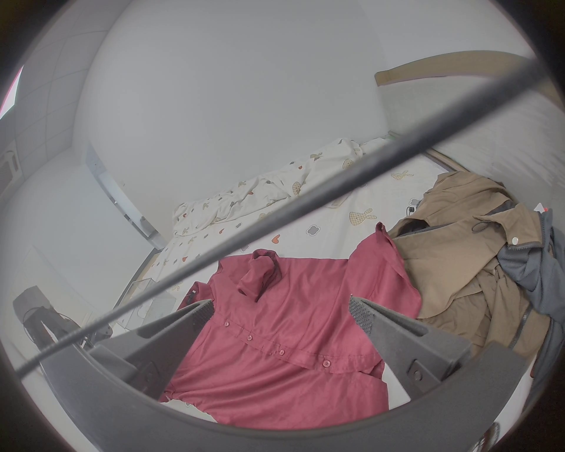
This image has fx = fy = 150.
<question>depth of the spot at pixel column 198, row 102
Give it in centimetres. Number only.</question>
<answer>80.9</answer>
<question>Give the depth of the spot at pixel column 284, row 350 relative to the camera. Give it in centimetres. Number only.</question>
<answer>25.0</answer>
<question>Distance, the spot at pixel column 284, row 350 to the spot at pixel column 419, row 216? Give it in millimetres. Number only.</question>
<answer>373</answer>
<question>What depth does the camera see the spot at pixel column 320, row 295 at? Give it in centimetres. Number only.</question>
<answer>30.3</answer>
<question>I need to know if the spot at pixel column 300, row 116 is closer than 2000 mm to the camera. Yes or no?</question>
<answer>Yes.</answer>
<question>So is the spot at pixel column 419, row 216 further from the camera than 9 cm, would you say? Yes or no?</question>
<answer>Yes.</answer>
